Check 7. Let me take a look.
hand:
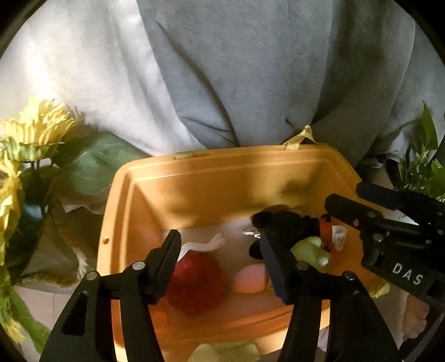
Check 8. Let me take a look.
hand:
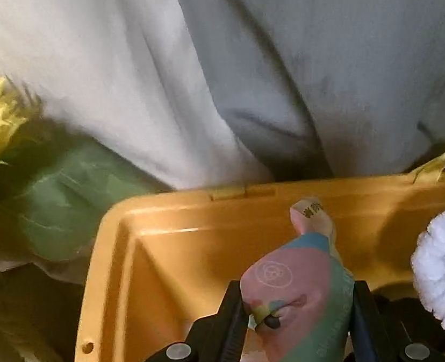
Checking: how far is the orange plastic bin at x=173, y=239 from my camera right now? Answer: 0.203 metres
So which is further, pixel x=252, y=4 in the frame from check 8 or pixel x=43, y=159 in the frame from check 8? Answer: pixel x=43, y=159 in the frame from check 8
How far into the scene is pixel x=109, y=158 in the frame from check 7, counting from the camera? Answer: 0.157 metres
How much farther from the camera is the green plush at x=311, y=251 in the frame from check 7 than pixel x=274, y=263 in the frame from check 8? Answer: 0.072 metres
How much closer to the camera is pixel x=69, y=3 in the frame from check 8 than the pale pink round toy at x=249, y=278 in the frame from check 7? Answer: 0.049 metres
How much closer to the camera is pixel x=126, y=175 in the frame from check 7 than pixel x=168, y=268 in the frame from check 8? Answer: 0.057 metres
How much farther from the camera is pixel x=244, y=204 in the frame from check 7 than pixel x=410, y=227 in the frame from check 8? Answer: 0.046 metres
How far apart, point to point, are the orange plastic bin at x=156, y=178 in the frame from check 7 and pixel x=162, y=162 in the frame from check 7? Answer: 0.020 metres
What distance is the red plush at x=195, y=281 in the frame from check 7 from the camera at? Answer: 0.162 metres
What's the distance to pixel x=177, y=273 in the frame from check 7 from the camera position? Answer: 0.166 metres
